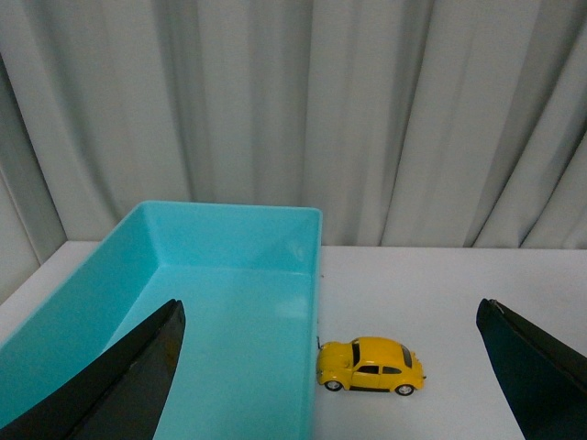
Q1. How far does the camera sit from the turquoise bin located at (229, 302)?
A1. Relative to the camera, the turquoise bin located at (229, 302) sits at a depth of 0.463 m.

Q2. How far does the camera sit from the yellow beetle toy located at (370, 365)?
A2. Relative to the camera, the yellow beetle toy located at (370, 365) sits at a depth of 0.345 m.

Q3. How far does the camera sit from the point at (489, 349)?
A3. Relative to the camera, the point at (489, 349) sits at a depth of 0.096 m.

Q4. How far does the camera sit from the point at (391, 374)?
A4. Relative to the camera, the point at (391, 374) sits at a depth of 0.347 m.

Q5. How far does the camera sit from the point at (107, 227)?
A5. Relative to the camera, the point at (107, 227) sits at a depth of 0.566 m.

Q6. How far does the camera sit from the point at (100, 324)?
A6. Relative to the camera, the point at (100, 324) sits at a depth of 0.393 m.

